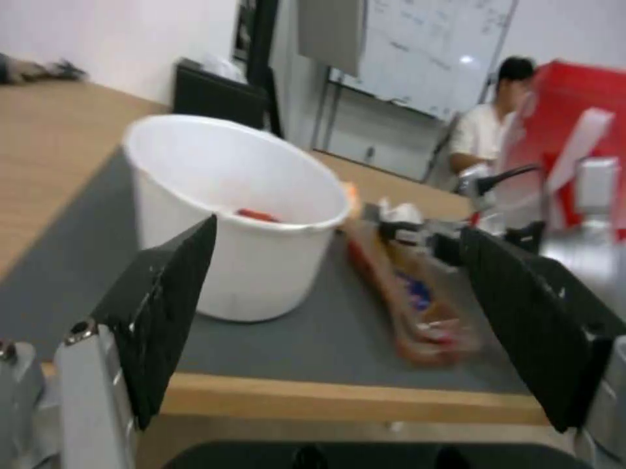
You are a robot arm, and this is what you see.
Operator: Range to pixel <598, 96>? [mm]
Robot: Approximately 397 millimetres.
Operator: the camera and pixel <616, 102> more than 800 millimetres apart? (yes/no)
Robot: no
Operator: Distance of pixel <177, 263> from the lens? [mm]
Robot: Approximately 95 millimetres.
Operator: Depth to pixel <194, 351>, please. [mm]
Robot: About 269 millimetres from the camera.
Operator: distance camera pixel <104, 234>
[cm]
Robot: Close to 34.1 centimetres.
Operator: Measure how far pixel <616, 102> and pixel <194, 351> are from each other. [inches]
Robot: Just about 20.9 inches.
